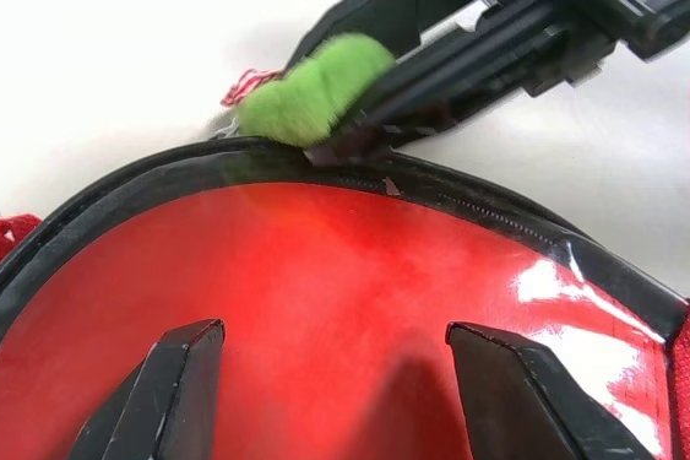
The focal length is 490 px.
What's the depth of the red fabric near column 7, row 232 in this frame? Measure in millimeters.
Roughly 118 millimeters from the viewpoint.
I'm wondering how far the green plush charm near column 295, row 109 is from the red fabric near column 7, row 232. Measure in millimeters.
About 78 millimeters.
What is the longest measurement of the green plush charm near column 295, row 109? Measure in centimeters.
I'd say 4 centimeters.
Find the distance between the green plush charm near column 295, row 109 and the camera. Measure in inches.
The camera is 5 inches from the green plush charm near column 295, row 109.
